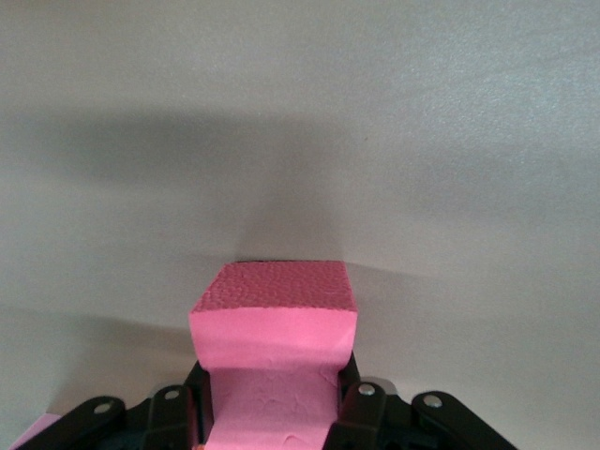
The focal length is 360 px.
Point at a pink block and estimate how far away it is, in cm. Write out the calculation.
Position in the image: (274, 322)
Edge pixels: (197, 355), (350, 355)
Size in the image = 350 - 197 = 153 px
True size: about 5.5 cm
Depth = focal length * true size / size in the image = 360 * 5.5 / 153 = 12.9 cm
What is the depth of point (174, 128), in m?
0.169
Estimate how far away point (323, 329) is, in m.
0.127
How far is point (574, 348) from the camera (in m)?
0.178
